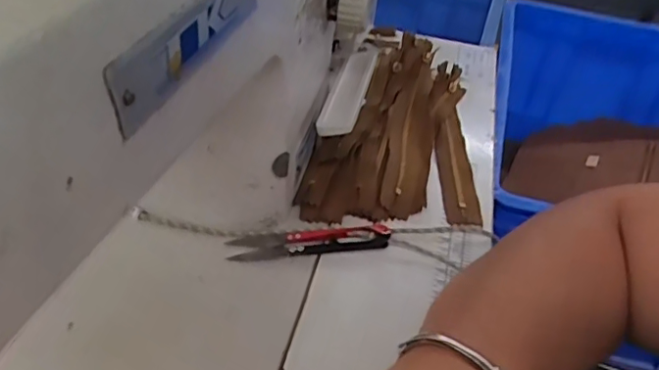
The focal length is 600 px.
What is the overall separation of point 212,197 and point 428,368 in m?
0.181

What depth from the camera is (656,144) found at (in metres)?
0.821

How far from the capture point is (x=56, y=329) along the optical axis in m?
0.329

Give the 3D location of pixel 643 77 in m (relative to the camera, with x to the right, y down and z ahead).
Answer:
(0.466, -0.159, 0.885)

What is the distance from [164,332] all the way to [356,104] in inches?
7.72

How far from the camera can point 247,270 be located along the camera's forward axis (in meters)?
0.375

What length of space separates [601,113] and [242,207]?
77.8cm

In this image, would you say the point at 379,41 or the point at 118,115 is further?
the point at 379,41

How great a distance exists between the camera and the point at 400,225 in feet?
1.354

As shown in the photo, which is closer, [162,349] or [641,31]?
[162,349]

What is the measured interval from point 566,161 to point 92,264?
66.5 cm

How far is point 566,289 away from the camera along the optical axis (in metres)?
0.315

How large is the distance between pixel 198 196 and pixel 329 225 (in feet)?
0.300

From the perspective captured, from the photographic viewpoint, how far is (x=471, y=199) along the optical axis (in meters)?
0.445

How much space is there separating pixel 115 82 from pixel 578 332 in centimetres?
25.1

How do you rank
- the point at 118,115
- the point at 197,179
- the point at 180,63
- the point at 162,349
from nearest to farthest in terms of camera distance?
1. the point at 118,115
2. the point at 180,63
3. the point at 162,349
4. the point at 197,179

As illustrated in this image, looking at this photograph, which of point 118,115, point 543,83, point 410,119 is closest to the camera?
point 118,115

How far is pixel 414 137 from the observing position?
46.3 cm

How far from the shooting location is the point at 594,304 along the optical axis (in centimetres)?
31.1

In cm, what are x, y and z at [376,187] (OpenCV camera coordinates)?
(3.3, 0.2, 42.1)

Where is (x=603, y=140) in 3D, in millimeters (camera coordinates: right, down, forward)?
(391, -64, 853)

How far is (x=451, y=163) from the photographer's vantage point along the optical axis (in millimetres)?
473
